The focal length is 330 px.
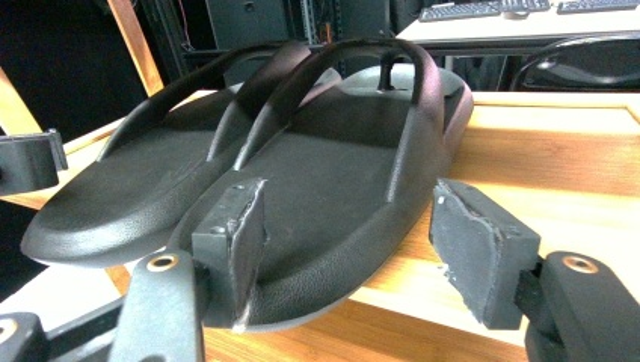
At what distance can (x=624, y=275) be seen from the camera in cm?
11.9

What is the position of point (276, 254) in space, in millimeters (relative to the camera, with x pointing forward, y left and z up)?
(96, 12, -21)

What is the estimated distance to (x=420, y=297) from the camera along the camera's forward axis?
4.67 inches

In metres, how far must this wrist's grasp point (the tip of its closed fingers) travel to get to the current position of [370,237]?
0.017

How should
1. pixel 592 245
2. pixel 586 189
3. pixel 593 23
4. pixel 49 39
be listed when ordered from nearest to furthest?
pixel 592 245, pixel 586 189, pixel 593 23, pixel 49 39

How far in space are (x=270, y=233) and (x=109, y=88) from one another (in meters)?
1.309

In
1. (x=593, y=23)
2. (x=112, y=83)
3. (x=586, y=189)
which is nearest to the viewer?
(x=586, y=189)

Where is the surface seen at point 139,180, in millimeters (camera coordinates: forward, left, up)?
(167, 92, 0)

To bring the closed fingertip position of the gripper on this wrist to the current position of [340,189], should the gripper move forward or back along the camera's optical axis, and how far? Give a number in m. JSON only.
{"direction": "forward", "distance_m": 0.034}

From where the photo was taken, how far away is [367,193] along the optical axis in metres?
0.141

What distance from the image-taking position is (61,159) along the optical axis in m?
0.191

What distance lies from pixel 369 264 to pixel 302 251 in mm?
25

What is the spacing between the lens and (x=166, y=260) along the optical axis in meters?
0.067

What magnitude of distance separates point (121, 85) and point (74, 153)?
1081mm

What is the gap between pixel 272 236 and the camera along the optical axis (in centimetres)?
11.0

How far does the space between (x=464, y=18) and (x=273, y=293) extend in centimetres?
138.2

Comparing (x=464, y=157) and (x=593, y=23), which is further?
(x=593, y=23)

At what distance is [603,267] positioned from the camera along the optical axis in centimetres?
6.2

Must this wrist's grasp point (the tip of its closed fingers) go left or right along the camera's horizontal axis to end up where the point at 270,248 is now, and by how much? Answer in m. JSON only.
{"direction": "left", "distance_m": 0.024}

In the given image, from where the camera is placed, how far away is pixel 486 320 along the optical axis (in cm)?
7.3

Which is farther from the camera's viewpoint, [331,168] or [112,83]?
[112,83]

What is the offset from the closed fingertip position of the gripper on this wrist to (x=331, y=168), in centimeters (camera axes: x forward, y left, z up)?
(5.0, 0.3, 1.3)

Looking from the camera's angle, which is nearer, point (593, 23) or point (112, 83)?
point (593, 23)

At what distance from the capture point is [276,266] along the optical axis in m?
0.091

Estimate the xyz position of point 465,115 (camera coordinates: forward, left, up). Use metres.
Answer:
(0.206, -0.092, 0.041)

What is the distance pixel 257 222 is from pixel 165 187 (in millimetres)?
87

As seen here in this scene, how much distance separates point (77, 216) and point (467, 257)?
0.514 feet
